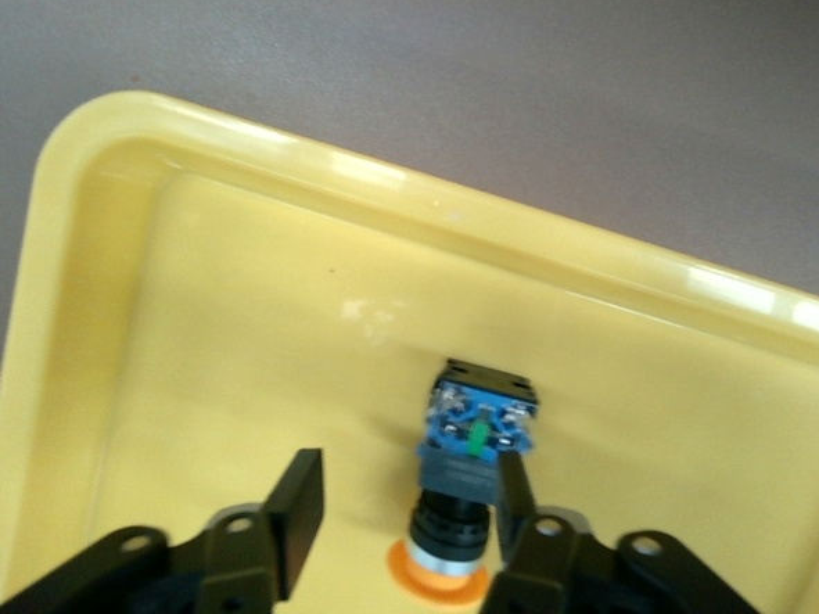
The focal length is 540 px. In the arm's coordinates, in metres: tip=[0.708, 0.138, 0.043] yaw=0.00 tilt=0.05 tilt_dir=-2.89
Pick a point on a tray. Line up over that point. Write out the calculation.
Tray: at (208, 295)
Spot straight below the gripper: (416, 455)
Offset right in the image ≈ -0.080 m
Offset up in the image ≈ 0.050 m
Image right, in the arm's axes = (cos(yaw), sin(yaw)) = (cos(0.00), sin(0.00)) = (1.000, 0.000)
Image up, in the arm's axes = (-sin(yaw), cos(yaw)) = (0.000, 1.000)
Move = offset right * image right + offset up * image up = -0.080 * (1.000, 0.000) + 0.050 * (0.000, 1.000) = (-0.080, 0.050) m
Target = tip + move = (0.708, 0.138) + (-0.080, 0.050) = (0.628, 0.188) m
Distance to move = sqrt((-0.080)^2 + 0.050^2) = 0.094 m
Already lined up (within 0.02 m)? 0.094 >= 0.02, so no
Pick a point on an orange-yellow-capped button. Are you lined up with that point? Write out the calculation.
Orange-yellow-capped button: at (471, 483)
Spot straight below the gripper: (416, 455)
Offset right in the image ≈ 0.019 m
Offset up in the image ≈ -0.009 m
Image right, in the arm's axes = (cos(yaw), sin(yaw)) = (cos(0.00), sin(0.00)) = (1.000, 0.000)
Image up, in the arm's axes = (-sin(yaw), cos(yaw)) = (0.000, 1.000)
Move = offset right * image right + offset up * image up = 0.019 * (1.000, 0.000) + (-0.009) * (0.000, 1.000) = (0.019, -0.009) m
Target = tip + move = (0.708, 0.138) + (0.019, -0.009) = (0.727, 0.129) m
Distance to move = sqrt(0.019^2 + (-0.009)^2) = 0.021 m
Lined up (within 0.02 m)? 0.021 >= 0.02, so no
